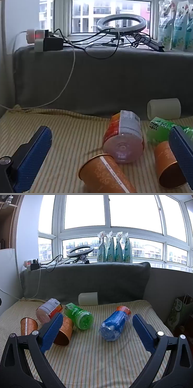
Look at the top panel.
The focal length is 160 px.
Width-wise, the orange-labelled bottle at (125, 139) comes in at 3.0 inches.
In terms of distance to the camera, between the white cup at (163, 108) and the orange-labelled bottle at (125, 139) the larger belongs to the white cup.
